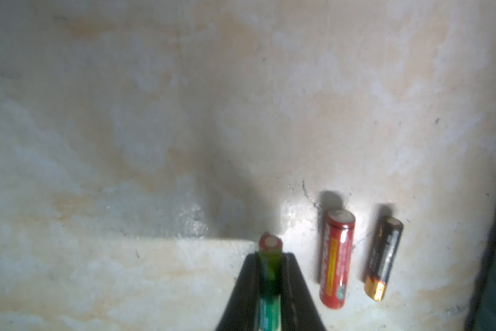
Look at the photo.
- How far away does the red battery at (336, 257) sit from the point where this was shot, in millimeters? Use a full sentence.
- The red battery at (336, 257) lies at roughly 100 millimeters from the camera.
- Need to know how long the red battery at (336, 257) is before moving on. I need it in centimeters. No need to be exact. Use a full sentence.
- Taking its longest dimension, the red battery at (336, 257) measures about 5 centimeters.
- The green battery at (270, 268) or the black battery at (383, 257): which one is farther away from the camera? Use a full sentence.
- In this photo, of the green battery at (270, 268) and the black battery at (383, 257), the more distant one is the black battery.
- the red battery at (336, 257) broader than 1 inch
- no
